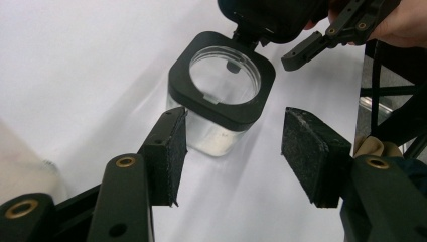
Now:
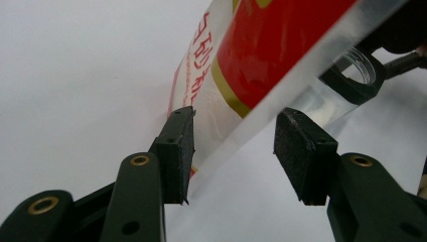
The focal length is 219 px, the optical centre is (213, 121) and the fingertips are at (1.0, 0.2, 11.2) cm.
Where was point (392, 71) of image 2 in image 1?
[296, 60]
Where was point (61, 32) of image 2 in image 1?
out of view
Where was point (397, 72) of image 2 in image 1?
[303, 59]
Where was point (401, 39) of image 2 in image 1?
[282, 25]
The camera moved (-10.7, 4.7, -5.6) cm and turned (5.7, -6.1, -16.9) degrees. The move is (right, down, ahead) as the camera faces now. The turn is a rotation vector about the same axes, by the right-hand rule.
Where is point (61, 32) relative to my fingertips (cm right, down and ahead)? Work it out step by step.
Same point in image 1: out of view, so can't triangulate
Depth ≈ 24.0 cm
Right of the camera = (x − centre x) × depth / focal length = (61 − 213) × 24.0 / 219 = -16.7 cm
Down from the camera = (y − centre y) × depth / focal length = (32 − 121) × 24.0 / 219 = -9.8 cm
From the fingertips = (right, down, depth) − fingertips = (-16.7, -9.8, 24.0) − (1.0, 0.2, 11.2) = (-17.7, -10.0, 12.8) cm
Would closing now pinch that exact spot? no
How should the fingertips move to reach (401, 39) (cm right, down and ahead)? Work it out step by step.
Same point in image 1: (282, 25)
Lens distortion: small
With the camera's turn undone = (282, 25) rotated by (-5.7, 6.1, 16.9) degrees = (328, 73)
Shift in x = 328 − 401 = -73 px
Pixels from centre = 328 − 213 = 115 px
Depth = (focal length × move right − pixels from centre × move ahead) / shift = (219 × (-10.7) − 115 × (-5.6)) / (-73) = (-2343.3 − (-644)) / (-73) = -1699.3 / (-73) = 23.3 cm
Right of the camera = (x − centre x) × depth / focal length = (401 − 213) × 23.3 / 219 = 20.0 cm
Down from the camera = (y − centre y) × depth / focal length = (39 − 121) × 23.3 / 219 = -8.7 cm
From the fingertips = (right, down, depth) − fingertips = (20.0, -8.7, 23.3) − (1.0, 0.2, 11.2) = (19.0, -8.9, 12.1) cm
Would closing now pinch that exact spot? no
